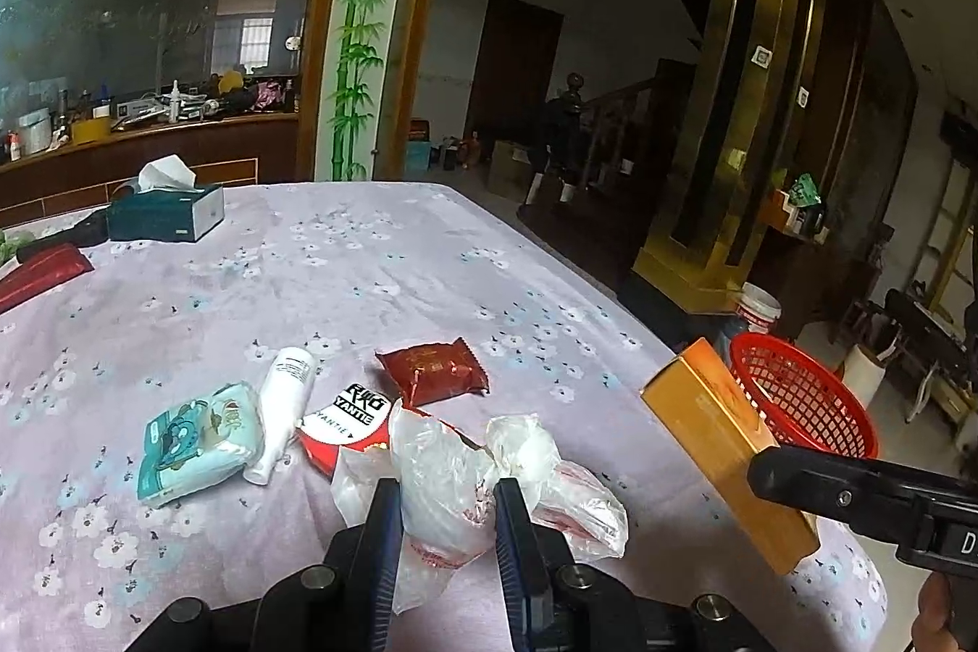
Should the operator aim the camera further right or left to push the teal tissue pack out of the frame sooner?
Right.
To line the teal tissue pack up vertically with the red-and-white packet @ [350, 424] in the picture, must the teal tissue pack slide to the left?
No.
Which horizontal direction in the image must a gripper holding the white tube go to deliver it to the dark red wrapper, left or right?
Right.
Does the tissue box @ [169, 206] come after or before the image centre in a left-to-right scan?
Before.
